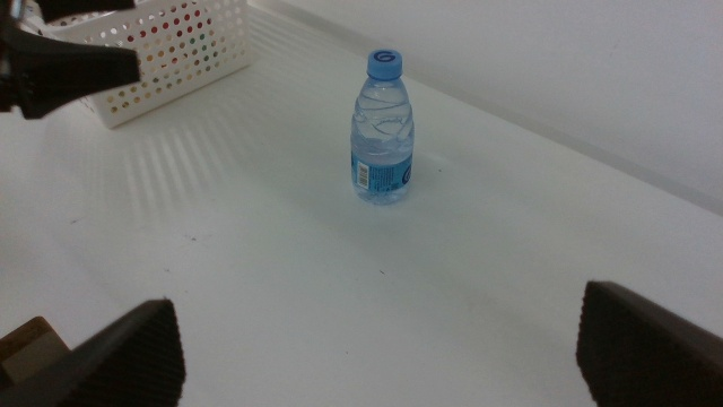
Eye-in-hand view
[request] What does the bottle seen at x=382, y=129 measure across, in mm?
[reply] 63 millimeters
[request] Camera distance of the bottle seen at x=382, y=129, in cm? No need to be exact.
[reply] 50 centimeters
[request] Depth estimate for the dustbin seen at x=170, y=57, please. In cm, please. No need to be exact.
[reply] 67 centimeters
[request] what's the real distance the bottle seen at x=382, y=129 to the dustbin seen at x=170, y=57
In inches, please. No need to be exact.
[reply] 13 inches
